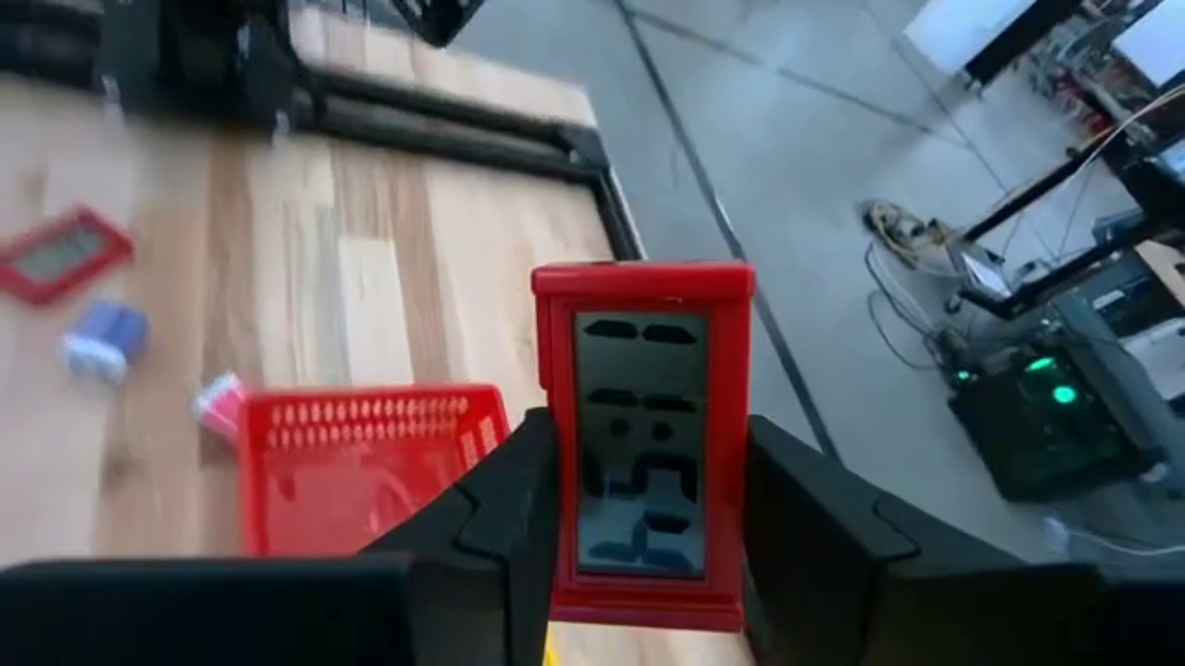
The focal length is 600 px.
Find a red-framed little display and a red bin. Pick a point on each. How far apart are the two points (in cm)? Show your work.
Red-framed little display: at (641, 435), depth ≈ 9.6 cm
Red bin: at (361, 461), depth ≈ 38.5 cm
Difference across the image ≈ 16.9 cm
Depth difference = 38.5 - 9.6 = 28.9 cm
Straight-line distance = √(difference across the image² + depth difference²) = √(16.9² + 28.9²) = 33.5 cm
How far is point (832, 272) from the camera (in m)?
2.738
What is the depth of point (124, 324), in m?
0.345
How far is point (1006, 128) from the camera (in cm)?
506.0
